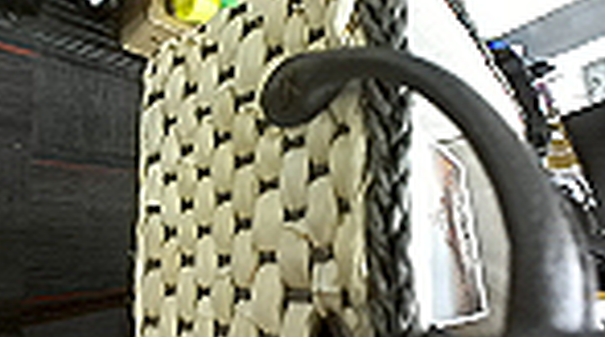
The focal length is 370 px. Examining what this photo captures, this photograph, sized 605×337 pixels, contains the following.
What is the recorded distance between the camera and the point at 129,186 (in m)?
1.043

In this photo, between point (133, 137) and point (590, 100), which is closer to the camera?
point (133, 137)

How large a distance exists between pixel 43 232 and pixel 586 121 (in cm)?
234.7

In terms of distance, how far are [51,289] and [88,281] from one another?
0.085 metres

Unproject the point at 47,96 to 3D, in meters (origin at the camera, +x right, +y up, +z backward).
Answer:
(-0.653, 0.184, -0.937)

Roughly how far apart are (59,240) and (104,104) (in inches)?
15.81

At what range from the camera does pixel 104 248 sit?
943mm

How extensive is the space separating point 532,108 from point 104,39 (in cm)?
146.7

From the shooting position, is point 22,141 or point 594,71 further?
point 594,71

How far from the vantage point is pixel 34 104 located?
0.909 m

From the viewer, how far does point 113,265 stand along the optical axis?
0.946m

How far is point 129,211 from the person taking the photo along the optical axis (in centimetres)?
101.5

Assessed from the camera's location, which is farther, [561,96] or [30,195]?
[561,96]

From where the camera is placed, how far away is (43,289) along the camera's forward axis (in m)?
0.814

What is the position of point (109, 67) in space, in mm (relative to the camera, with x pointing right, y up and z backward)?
(-577, 301, -1097)

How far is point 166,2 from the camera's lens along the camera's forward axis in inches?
34.53

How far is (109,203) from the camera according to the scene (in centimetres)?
98.3
